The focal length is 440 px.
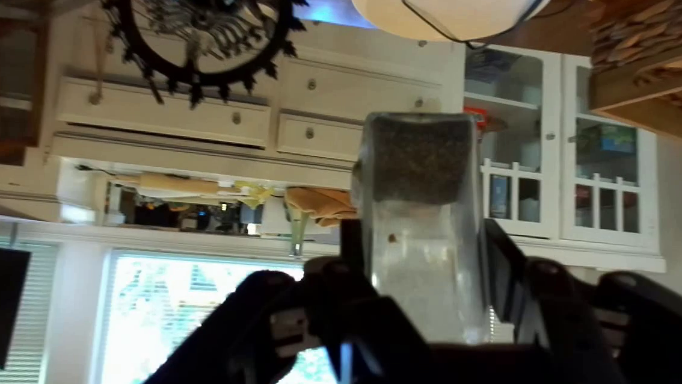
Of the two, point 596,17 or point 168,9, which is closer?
point 168,9

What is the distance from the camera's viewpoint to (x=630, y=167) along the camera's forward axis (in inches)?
79.80

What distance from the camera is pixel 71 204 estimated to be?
1.57 metres

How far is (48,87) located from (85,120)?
0.15 metres

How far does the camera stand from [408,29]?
0.57 metres

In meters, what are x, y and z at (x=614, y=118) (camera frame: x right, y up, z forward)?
(0.352, 0.095, 0.573)

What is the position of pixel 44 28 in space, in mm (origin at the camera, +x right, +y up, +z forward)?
(-949, 522, 1407)

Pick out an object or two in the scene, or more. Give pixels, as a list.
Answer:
- clear jar (421,218)

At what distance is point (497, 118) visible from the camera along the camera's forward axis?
2013 mm

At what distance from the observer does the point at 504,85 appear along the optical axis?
2040 millimetres

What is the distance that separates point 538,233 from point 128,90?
1.64m

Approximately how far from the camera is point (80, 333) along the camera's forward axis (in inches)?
69.12

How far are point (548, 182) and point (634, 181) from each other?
0.47 meters

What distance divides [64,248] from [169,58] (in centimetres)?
180.2

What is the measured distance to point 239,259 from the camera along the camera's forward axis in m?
1.93

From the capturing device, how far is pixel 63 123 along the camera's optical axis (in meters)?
1.42

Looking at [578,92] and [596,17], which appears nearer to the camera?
[596,17]
